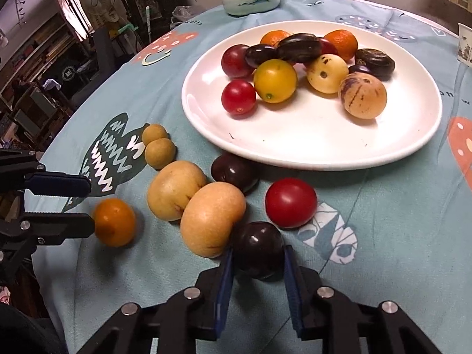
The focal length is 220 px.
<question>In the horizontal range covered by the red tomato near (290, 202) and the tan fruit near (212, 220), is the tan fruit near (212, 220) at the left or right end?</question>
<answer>Left</answer>
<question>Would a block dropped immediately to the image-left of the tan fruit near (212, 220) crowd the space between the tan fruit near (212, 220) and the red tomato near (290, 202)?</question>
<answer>No</answer>
